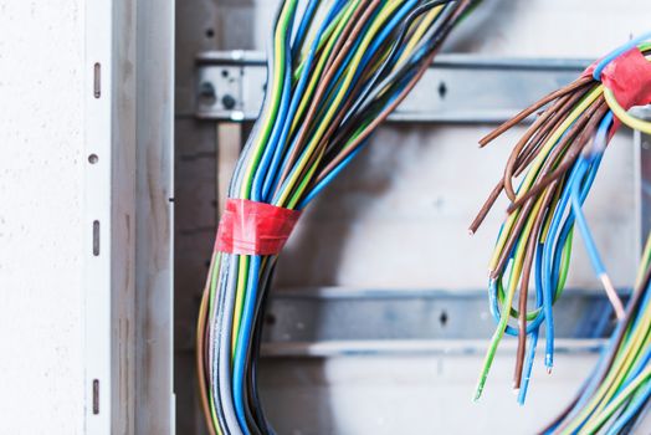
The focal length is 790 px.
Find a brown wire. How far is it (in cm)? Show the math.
Location: (533, 109)
Edges: (480, 142), (589, 76)
Span in the image = √((589 - 480)² + (142 - 76)²) = 127 px
Actual span ≈ 5.0 cm
Distance from the camera = focal length · actual span / span in the image = 790 · 5.0 / 127 = 31.1 cm
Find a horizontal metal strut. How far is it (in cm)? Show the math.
Location: (426, 103)
Edges: (199, 88), (579, 73)
Span in the image = √((579 - 199)² + (88 - 73)²) = 380 px
Actual span ≈ 19.3 cm
Distance from the camera = focal length · actual span / span in the image = 790 · 19.3 / 380 = 40.1 cm
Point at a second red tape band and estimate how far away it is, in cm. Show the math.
Location: (254, 228)
Edges: (218, 231), (297, 220)
Span in the image = √((297 - 218)² + (231 - 220)²) = 80 px
Actual span ≈ 3.4 cm
Distance from the camera = focal length · actual span / span in the image = 790 · 3.4 / 80 = 33.6 cm
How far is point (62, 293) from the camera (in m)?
0.328
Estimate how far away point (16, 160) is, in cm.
33.1
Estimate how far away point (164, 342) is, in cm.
34.7
